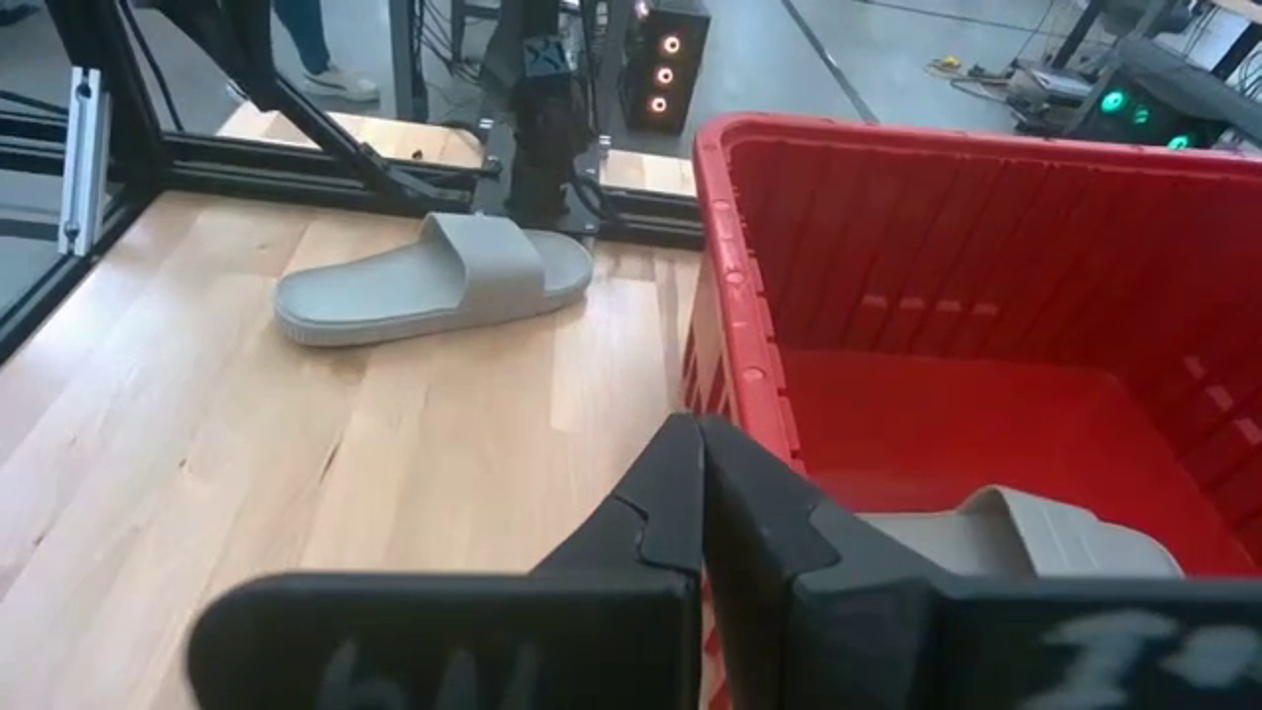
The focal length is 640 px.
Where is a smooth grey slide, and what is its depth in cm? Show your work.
Position in the image: (488, 273)
Edges: (274, 298), (584, 249)
Size in pixels = sqrt((584 - 274)^2 + (298 - 249)^2) = 314 px
Real size ≈ 25.9 cm
Distance from the camera = focal length * real size / size in pixels = 640 * 25.9 / 314 = 52.8 cm
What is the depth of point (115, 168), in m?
0.57
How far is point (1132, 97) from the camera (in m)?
2.72
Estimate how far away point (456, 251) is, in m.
0.53
